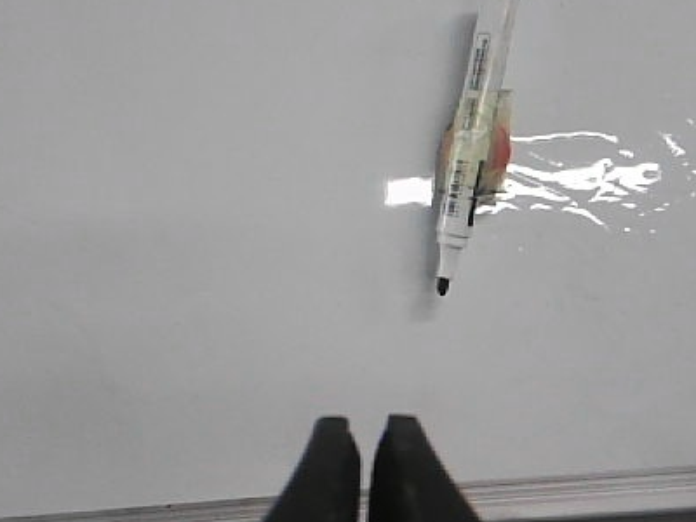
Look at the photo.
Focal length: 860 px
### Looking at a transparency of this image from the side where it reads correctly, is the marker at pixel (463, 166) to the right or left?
Right.

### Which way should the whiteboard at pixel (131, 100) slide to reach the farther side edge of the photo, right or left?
Right.

